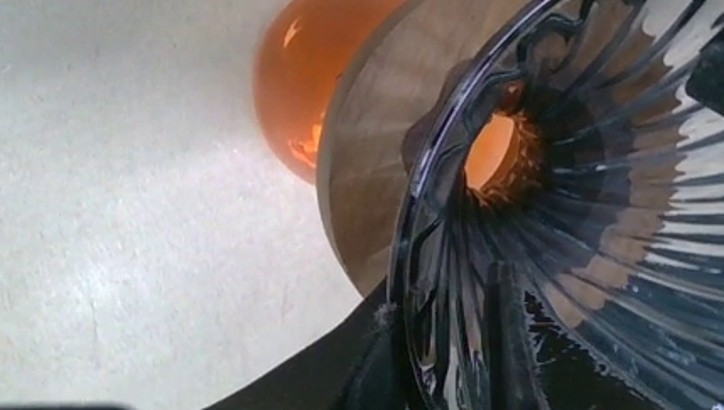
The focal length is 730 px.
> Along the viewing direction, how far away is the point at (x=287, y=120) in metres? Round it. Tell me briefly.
It's about 0.30m away.
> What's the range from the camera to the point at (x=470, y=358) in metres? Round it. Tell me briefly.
Around 0.14m.
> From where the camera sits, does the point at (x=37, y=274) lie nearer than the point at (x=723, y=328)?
no
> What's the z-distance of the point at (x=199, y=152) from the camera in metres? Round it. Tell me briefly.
Around 0.30m.
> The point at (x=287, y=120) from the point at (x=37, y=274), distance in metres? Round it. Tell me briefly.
Roughly 0.11m in a straight line.
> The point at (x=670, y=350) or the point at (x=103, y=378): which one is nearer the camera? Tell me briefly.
I'd say the point at (x=670, y=350).
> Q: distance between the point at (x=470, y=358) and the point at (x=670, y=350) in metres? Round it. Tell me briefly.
It comes to 0.07m.
